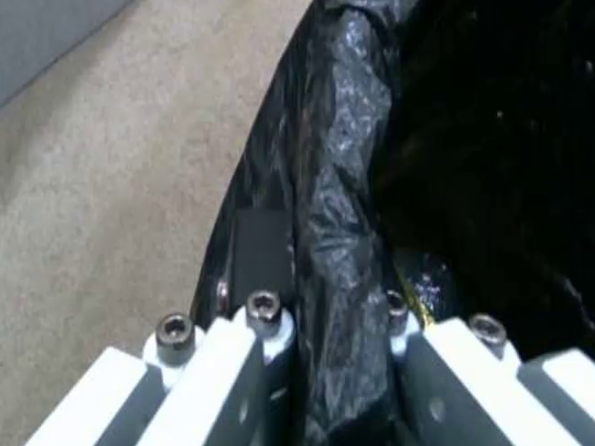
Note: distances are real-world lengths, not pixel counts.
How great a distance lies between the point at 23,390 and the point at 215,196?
0.778 feet

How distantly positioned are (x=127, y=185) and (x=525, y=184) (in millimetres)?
399

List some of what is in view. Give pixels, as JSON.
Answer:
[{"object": "crinkly black bag", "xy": [339, 148]}]

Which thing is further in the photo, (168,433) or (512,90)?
(512,90)

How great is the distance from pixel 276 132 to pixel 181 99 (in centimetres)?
44.8

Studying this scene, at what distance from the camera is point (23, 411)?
14.64 inches

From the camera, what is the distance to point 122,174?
1.615 ft

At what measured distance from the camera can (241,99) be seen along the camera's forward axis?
572 mm

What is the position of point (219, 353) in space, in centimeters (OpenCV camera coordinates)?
(-1.5, 1.9, 8.6)

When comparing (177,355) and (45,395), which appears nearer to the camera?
(177,355)

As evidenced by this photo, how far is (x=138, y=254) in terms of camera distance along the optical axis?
0.454m

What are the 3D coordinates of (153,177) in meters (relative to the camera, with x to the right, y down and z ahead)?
(-0.167, -0.039, 0.497)

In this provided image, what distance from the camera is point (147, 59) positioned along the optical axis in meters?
0.574

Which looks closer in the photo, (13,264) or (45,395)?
(45,395)

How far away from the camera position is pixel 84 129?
0.508 m

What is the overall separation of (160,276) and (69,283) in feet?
0.298

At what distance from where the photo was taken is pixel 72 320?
0.413 meters

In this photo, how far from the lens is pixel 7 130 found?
488mm
